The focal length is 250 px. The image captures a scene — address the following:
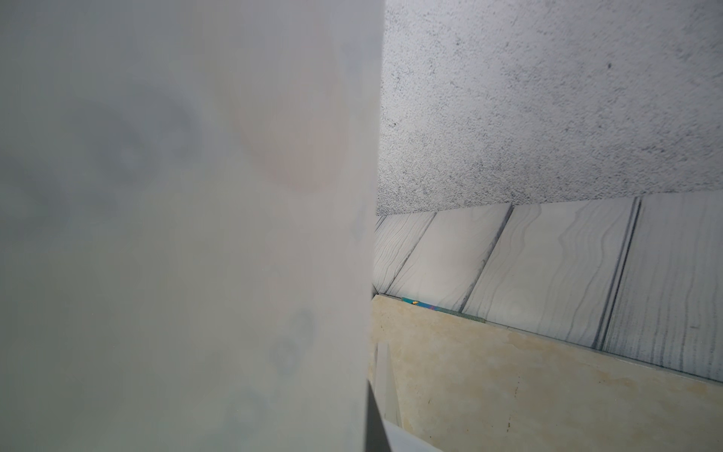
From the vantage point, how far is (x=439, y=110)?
34.8 centimetres

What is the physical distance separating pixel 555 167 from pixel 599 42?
11.8 cm

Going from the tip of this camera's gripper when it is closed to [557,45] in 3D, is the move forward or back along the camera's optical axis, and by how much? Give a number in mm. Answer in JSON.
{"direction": "forward", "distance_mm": 146}

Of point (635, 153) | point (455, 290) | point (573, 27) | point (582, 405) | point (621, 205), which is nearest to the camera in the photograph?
point (573, 27)

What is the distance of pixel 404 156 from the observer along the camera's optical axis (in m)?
0.430

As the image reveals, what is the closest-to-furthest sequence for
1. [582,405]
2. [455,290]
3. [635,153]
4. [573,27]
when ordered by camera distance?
[573,27]
[635,153]
[582,405]
[455,290]

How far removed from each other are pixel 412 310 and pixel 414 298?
0.132 ft

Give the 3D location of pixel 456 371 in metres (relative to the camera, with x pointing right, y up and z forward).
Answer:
(0.174, -0.214, 0.444)

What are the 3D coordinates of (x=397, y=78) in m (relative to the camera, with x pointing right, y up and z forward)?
(0.056, 0.212, 0.355)

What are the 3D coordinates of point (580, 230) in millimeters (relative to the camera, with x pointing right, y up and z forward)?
(284, 12, 322)

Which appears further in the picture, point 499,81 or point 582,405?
point 582,405

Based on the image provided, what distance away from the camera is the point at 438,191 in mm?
431

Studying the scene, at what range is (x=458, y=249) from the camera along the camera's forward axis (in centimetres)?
45.9

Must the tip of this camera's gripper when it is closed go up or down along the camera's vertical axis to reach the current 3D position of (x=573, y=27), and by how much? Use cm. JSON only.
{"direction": "up", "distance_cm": 23.0}

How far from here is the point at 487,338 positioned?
464 mm

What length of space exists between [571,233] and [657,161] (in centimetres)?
10.4

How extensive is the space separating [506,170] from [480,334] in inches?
11.26

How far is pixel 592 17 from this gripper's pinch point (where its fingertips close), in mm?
331

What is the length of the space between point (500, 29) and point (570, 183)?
0.182m

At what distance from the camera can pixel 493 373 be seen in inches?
16.46

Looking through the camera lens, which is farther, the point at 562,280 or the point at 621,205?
the point at 562,280

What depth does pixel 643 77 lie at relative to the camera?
22.1 centimetres

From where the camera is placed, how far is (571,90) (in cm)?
25.5

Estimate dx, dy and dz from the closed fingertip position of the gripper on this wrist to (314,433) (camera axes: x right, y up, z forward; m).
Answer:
(-0.012, 0.003, -0.028)

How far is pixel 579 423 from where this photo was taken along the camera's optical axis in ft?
1.082

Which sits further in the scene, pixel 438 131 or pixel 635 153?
pixel 438 131

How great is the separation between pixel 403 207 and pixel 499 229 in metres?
0.177
